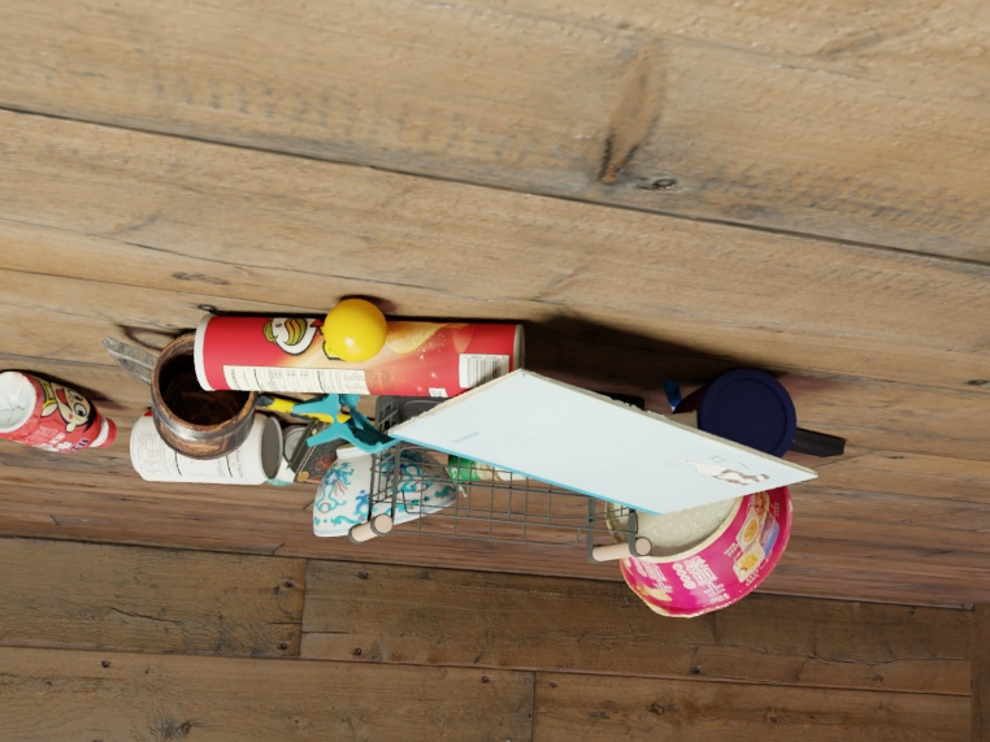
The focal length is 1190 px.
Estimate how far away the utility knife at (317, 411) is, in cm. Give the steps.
Opposite edges: (257, 407), (357, 408)
Actual size parallel to the image plane ≈ 9.4 cm
Size in the image = √((357 − 257)² + (408 − 407)²) = 100 px
Depth = focal length × actual size / size in the image = 1190 × 9.4 / 100 = 111.9 cm
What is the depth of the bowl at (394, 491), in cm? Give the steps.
Opposite edges: (312, 517), (458, 487)
Actual size parallel to the image plane ≈ 14.3 cm
Size in the image = √((458 − 312)² + (517 − 487)²) = 149 px
Depth = focal length × actual size / size in the image = 1190 × 14.3 / 149 = 114.2 cm
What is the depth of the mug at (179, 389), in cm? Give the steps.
Opposite edges: (107, 338), (225, 455)
Actual size parallel to the image plane ≈ 12.5 cm
Size in the image = √((225 − 107)² + (455 − 338)²) = 166 px
Depth = focal length × actual size / size in the image = 1190 × 12.5 / 166 = 89.6 cm
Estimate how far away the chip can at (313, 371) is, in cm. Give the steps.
Opposite edges: (193, 352), (523, 363)
Actual size parallel to the image plane ≈ 22.2 cm
Size in the image = √((523 − 193)² + (363 − 352)²) = 330 px
Depth = focal length × actual size / size in the image = 1190 × 22.2 / 330 = 80.1 cm
